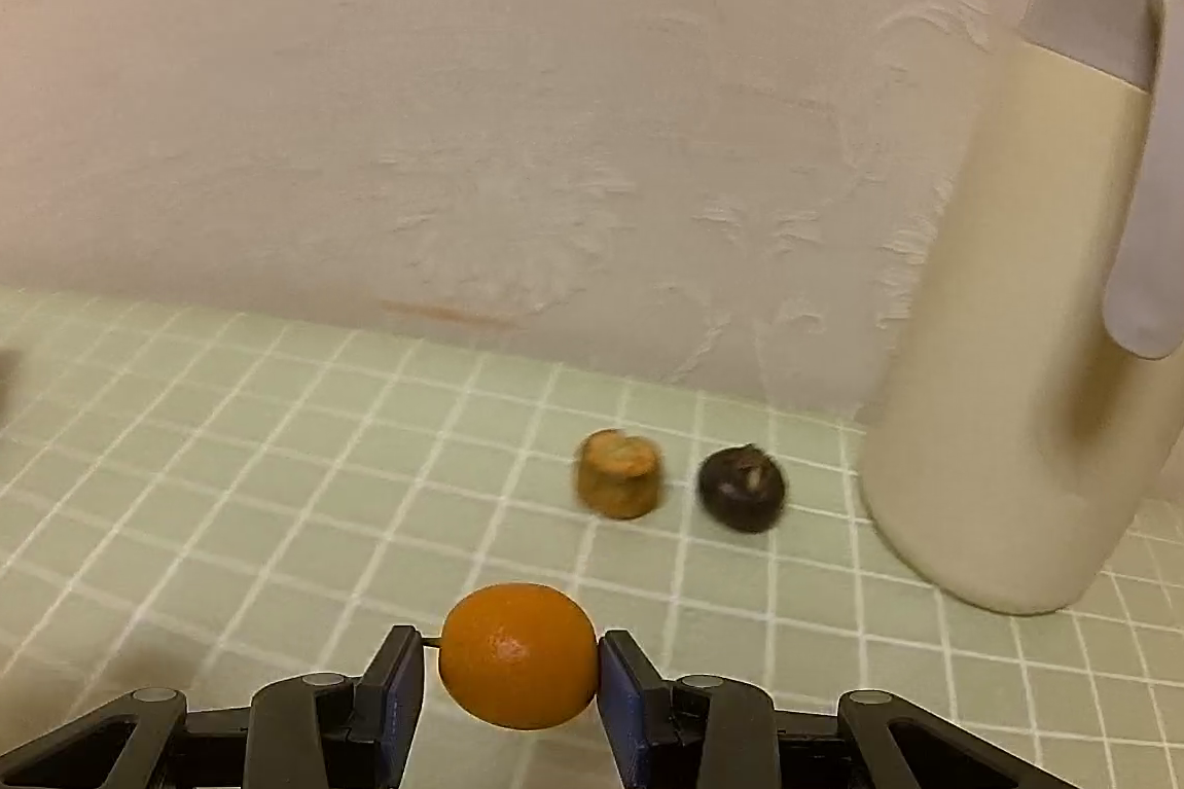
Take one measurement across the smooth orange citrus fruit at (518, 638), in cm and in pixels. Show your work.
True size ≈ 2.6 cm
Endpoints: (518, 583), (518, 728)
Size in pixels = 728 − 583 = 145 px
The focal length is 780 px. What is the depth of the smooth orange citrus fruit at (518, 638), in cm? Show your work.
Depth = focal length × true size ÷ size in pixels = 780 × 2.6 ÷ 145 = 14.0 cm
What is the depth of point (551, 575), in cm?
28.8
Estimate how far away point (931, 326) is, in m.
0.265
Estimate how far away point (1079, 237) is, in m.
0.186
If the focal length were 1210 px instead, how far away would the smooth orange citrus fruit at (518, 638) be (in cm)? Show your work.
Depth = focal length × true size ÷ size in pixels = 1210 × 2.6 ÷ 145 = 21.7 cm
